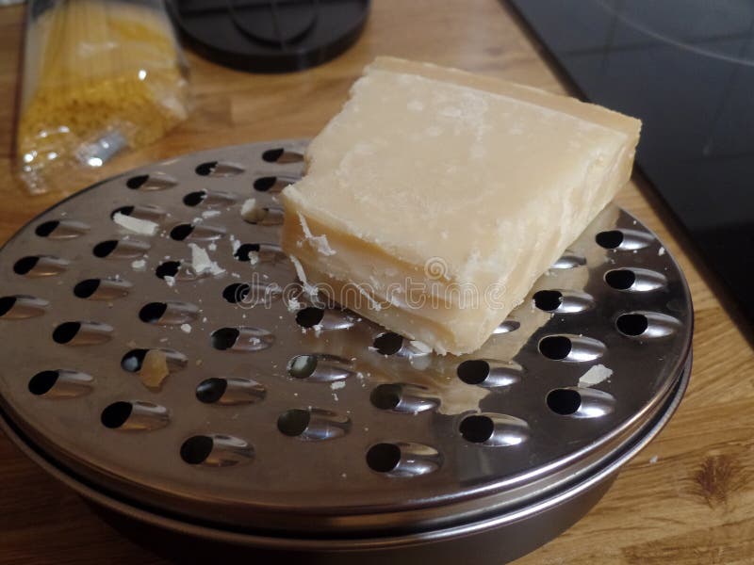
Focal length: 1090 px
Q: How much is the width of the block of parmesan cheese @ (x=449, y=197), in inches? Format: JSON
A: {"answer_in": 2.7}
Q: What size is the grater hole @ (x=219, y=169) along its longest edge, in inches? Format: JSON
A: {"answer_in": 0.5}
Q: Camera distance of the grater hole @ (x=219, y=169), in inches? Format: JSON
A: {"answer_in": 12.1}
Q: What distance is the block of parmesan cheese @ (x=449, y=197) from the camera at, in inches? Format: JSON
A: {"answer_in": 10.3}
